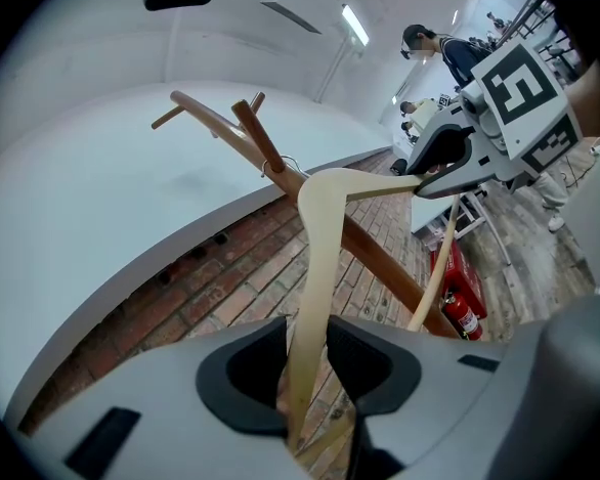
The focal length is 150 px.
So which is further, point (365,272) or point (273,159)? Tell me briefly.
That's point (365,272).
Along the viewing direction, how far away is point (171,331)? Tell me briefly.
I'd say 26.2 centimetres.
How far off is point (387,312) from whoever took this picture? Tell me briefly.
50.4 centimetres, roughly.
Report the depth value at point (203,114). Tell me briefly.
Maybe 21.5 centimetres.
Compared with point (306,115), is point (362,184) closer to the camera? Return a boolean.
True
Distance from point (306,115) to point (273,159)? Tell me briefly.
That's roughly 149.1 centimetres.
